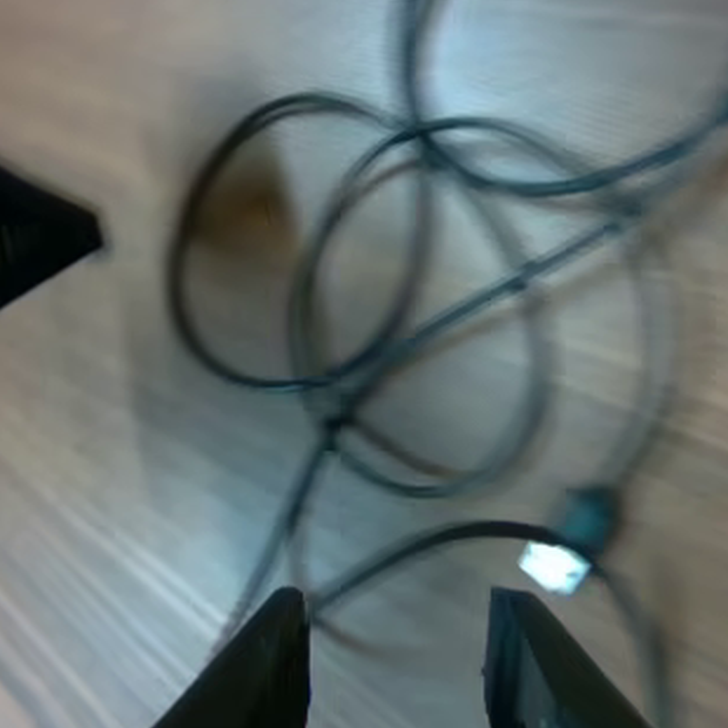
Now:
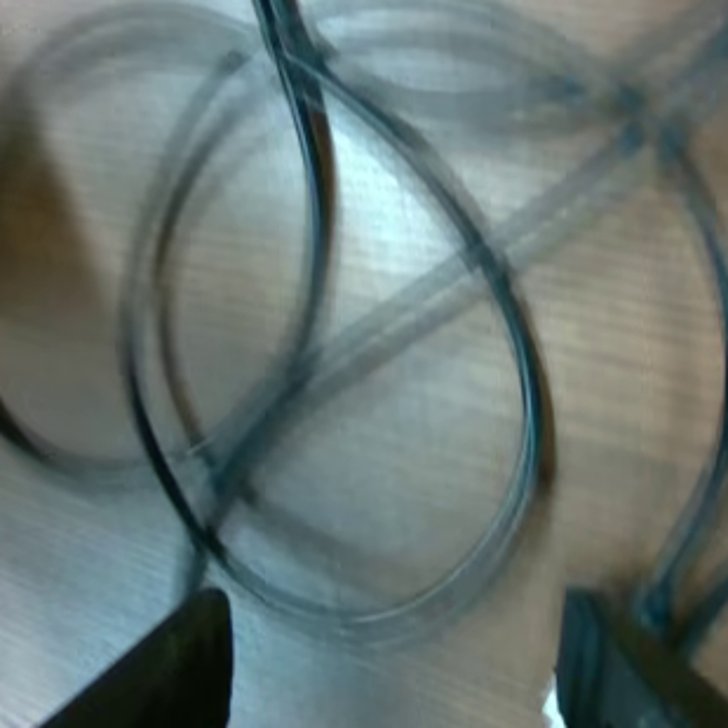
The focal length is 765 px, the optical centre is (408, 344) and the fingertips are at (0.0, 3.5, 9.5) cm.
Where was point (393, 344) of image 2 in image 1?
[456, 330]
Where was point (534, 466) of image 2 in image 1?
[531, 416]
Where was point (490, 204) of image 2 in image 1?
[527, 249]
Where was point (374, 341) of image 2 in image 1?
[444, 328]
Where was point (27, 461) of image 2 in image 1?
[214, 377]
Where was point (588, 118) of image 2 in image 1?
[590, 209]
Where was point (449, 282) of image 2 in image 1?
[493, 297]
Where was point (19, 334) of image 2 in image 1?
[216, 291]
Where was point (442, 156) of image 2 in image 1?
[504, 217]
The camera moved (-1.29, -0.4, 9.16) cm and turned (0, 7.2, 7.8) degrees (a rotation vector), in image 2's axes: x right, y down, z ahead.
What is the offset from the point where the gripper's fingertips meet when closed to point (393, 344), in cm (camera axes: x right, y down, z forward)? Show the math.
In image 1: (456, 330)
Lens distortion: small
With the camera's turn undone = (456, 330) rotated by (0, -7.2, -7.8) degrees = (358, 330)
Disparity in x = 358 − 393 = -35 px
Pixels from centre = 358 − 408 = -50 px
Depth = (focal length × move right − pixels from centre × move ahead) / disparity = (765 × (-1.29) − (-50) × 9.16) / (-35) = (-986.85 − (-458)) / (-35) = -528.85 / (-35) = 15.1 cm
Right of the camera = (x − centre x) × depth / focal length = (393 − 408) × 15.1 / 765 = -0.3 cm
Down from the camera = (y − centre y) × depth / focal length = (344 − 344) × 15.1 / 765 = 0.0 cm
From the fingertips = (right, down, depth) − fingertips = (-0.3, 0.0, 15.1) − (0.0, 3.5, 9.5) = (-0.3, -3.5, 5.6) cm
Would the fingertips close on that exact spot? no
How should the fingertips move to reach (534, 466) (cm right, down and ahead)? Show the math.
In image 1: (531, 416)
Lens distortion: small
With the camera's turn undone = (531, 416) rotated by (0, -7.2, -7.8) degrees = (443, 404)
Disparity in x = 443 − 534 = -91 px
Pixels from centre = 443 − 408 = 35 px
Depth = (focal length × move right − pixels from centre × move ahead) / disparity = (765 × (-1.29) − 35 × 9.16) / (-91) = (-986.85 − 320.6) / (-91) = -1307.45 / (-91) = 14.4 cm
Right of the camera = (x − centre x) × depth / focal length = (534 − 408) × 14.4 / 765 = 2.4 cm
Down from the camera = (y − centre y) × depth / focal length = (466 − 344) × 14.4 / 765 = 2.3 cm
From the fingertips = (right, down, depth) − fingertips = (2.4, 2.3, 14.4) − (0.0, 3.5, 9.5) = (2.4, -1.2, 4.9) cm
Would the fingertips close on that exact spot? no
